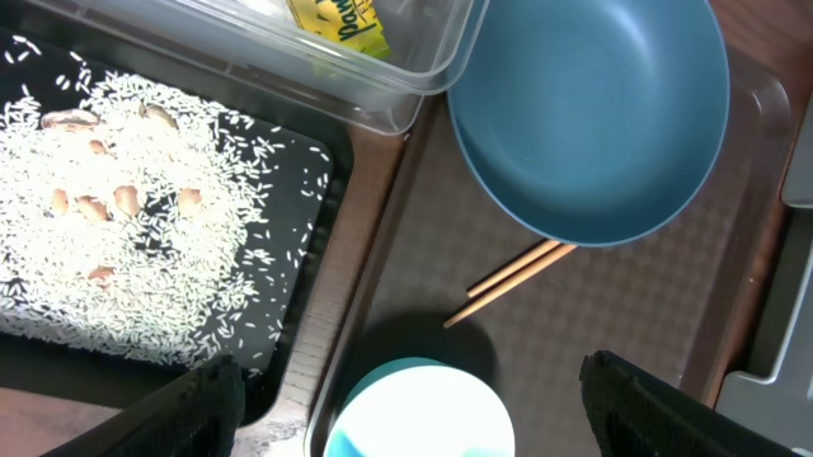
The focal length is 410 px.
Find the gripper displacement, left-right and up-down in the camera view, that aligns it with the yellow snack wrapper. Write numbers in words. left by thirty-eight millimetres, then up by seventy-seven millimetres
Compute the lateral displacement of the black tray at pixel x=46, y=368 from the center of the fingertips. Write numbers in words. left by two hundred fourteen millimetres
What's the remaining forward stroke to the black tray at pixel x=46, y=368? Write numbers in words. one hundred eight millimetres
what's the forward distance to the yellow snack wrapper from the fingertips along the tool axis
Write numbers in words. one hundred ninety-seven millimetres
